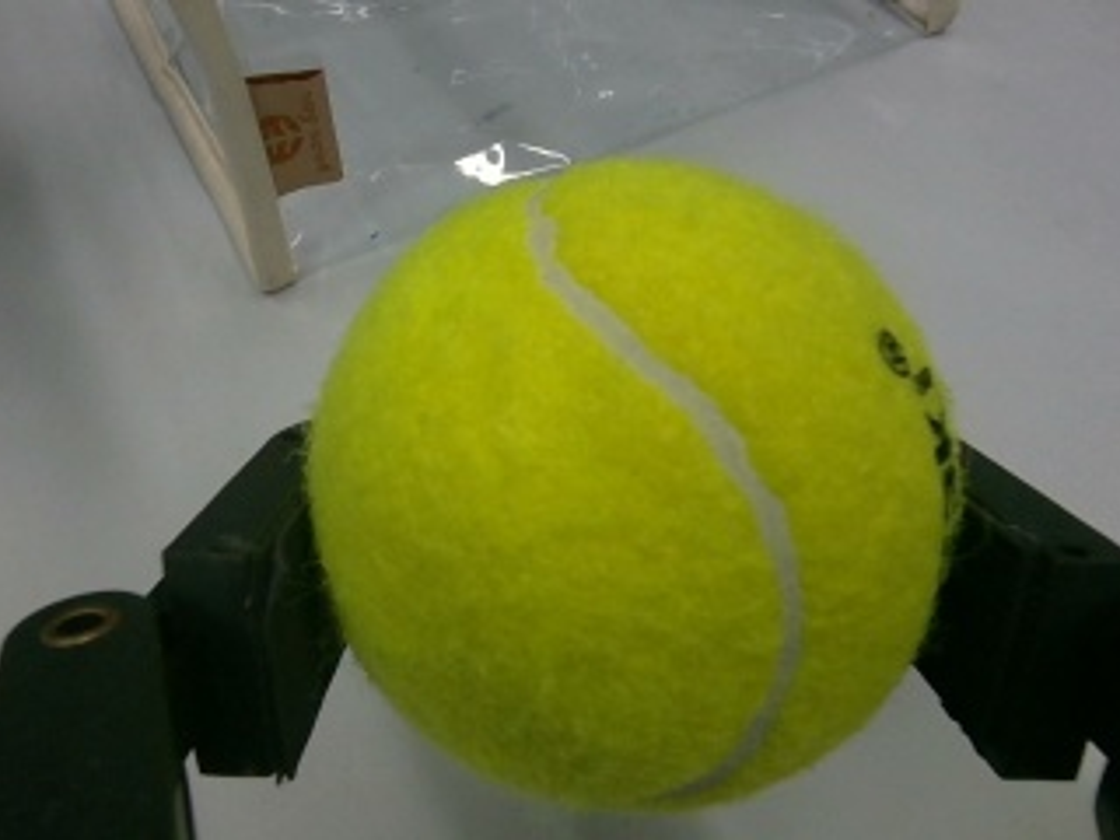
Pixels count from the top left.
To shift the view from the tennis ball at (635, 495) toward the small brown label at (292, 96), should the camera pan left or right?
left
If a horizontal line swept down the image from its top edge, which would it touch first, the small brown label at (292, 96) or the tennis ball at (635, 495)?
the small brown label
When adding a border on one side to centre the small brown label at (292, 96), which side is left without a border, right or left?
right
